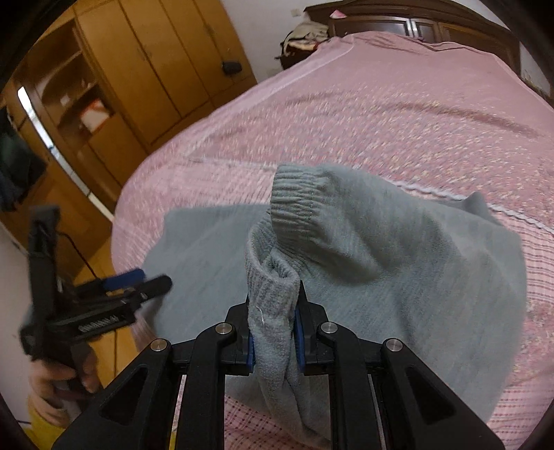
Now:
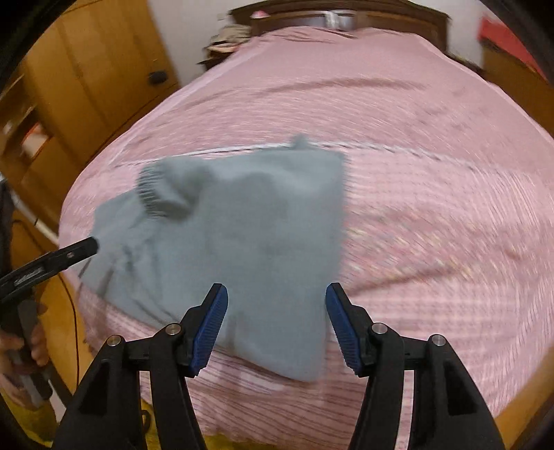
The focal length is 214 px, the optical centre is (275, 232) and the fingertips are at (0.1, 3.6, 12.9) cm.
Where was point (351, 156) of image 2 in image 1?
[524, 235]
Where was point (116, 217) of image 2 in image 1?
[203, 238]
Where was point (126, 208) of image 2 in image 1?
[223, 229]
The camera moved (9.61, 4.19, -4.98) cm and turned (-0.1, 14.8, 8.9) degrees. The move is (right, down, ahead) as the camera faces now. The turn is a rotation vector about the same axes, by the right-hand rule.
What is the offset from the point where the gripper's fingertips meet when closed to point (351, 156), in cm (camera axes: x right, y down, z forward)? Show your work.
Match in image 1: (524, 235)
Lens distortion: too large to triangulate
Depth by eye ≈ 19.5 cm
Right of the camera ≈ 7.6 cm
Down from the camera ≈ -7.5 cm
From the fingertips = (right, down, depth) − fingertips = (7.6, -7.5, 19.5) − (0.1, 3.6, 12.9) = (7.5, -11.1, 6.6) cm
Is that point where the fingertips would close? no
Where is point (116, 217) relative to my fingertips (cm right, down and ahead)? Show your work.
Match in image 1: (203, 238)
Lens distortion: too large to triangulate
Depth by eye ≈ 23.4 cm
Right of the camera ≈ -21.8 cm
Down from the camera ≈ -2.0 cm
From the fingertips = (right, down, depth) − fingertips = (-21.8, -2.0, 23.4) − (0.1, 3.6, 12.9) = (-21.9, -5.6, 10.5) cm
Is that point where the fingertips would close? no
